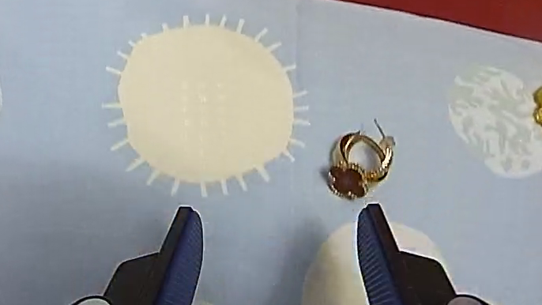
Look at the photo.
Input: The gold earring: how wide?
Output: Something like 21 mm.
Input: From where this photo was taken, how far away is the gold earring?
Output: Depth: 159 mm.
